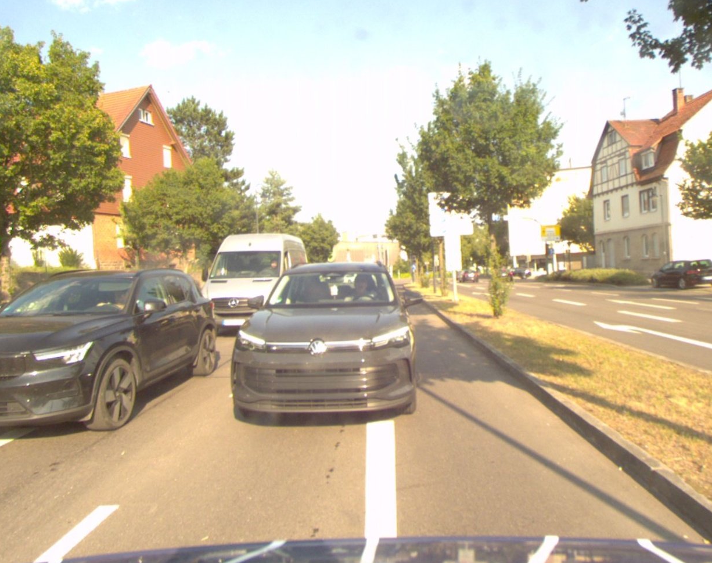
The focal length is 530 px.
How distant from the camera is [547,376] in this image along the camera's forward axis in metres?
6.99

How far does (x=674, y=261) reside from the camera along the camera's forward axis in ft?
105

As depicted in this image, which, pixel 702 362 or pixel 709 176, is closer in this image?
pixel 702 362

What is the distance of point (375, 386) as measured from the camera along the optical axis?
4651 millimetres

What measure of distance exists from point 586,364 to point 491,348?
2.09 meters

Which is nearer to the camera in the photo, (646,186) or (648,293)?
(648,293)

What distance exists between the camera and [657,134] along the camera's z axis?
35.7 metres

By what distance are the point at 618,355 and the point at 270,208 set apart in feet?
149

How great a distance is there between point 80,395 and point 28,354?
0.58 metres

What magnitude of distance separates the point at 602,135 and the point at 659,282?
54.4 ft

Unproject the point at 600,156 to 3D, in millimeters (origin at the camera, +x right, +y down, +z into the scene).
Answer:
(19400, -9860, 40757)

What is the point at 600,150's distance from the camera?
40.7m

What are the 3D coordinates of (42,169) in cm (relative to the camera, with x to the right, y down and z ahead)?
(-918, -328, 1585)

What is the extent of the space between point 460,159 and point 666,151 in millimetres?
27700

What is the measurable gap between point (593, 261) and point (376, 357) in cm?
4551

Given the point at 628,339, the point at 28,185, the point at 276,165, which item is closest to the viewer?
the point at 628,339

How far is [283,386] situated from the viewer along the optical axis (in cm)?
473

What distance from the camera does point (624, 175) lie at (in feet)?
122

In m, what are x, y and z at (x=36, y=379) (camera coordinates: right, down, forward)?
(-2.78, 0.85, 4.75)

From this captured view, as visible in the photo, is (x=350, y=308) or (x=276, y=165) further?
(x=276, y=165)

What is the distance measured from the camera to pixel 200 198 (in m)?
24.5

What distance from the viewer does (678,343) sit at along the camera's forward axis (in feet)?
33.1

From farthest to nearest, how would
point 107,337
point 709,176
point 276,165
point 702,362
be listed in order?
point 276,165
point 709,176
point 702,362
point 107,337
